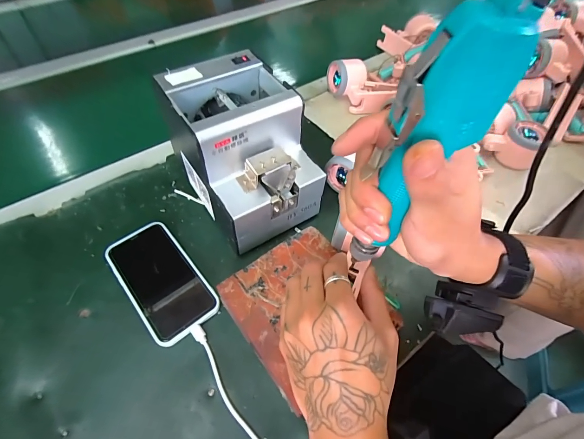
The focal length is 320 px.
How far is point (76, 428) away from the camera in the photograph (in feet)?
0.935

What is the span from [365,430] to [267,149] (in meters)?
0.274

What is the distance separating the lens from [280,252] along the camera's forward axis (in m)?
0.353

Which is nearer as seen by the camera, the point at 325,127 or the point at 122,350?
the point at 122,350

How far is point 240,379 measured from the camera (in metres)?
0.316

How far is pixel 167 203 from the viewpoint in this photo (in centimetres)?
43.1

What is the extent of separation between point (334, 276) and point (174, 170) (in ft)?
1.008

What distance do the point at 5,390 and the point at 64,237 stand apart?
16.5cm

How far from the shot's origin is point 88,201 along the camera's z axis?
41.9 centimetres

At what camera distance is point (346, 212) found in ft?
0.757

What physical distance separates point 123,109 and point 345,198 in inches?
29.68

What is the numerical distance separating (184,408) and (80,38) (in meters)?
1.077

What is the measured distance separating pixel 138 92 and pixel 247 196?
23.49 inches

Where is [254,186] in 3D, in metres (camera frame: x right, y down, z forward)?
(-0.041, -0.036, 0.349)

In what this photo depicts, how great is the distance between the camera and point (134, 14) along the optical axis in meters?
0.970

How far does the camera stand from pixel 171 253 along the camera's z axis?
0.384 m

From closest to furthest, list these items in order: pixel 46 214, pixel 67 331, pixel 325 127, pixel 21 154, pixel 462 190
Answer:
pixel 462 190, pixel 67 331, pixel 46 214, pixel 325 127, pixel 21 154

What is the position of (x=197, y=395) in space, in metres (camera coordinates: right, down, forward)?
(-0.090, 0.166, 0.304)

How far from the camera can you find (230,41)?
0.793 m

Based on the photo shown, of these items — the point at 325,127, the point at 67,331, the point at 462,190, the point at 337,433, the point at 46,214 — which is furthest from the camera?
the point at 325,127

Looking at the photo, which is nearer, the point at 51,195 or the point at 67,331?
the point at 67,331

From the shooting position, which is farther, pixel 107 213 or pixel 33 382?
pixel 107 213

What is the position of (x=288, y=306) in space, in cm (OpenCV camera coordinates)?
(-0.3, 7.2, 26.6)
